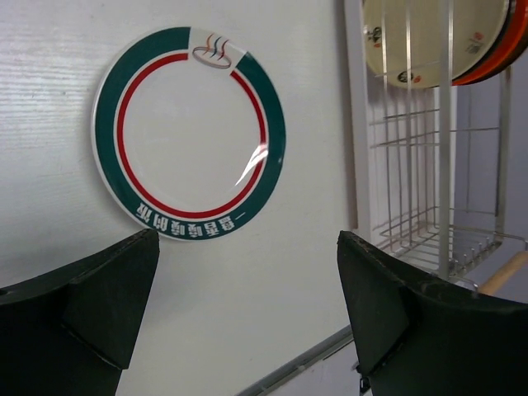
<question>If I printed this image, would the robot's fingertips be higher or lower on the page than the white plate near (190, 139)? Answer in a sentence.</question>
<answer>In the image, the robot's fingertips appear lower than the white plate near (190, 139).</answer>
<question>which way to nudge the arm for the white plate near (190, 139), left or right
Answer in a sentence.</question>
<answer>To bring the tool in line with the white plate near (190, 139), nudge it left.</answer>
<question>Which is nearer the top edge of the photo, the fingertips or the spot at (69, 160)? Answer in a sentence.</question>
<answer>The spot at (69, 160) is nearer the top of the photo than the fingertips.</answer>
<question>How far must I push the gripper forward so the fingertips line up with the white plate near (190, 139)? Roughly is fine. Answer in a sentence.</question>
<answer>Along the tool axis, the white plate near (190, 139) sits beyond the tool tip by 161 mm.</answer>
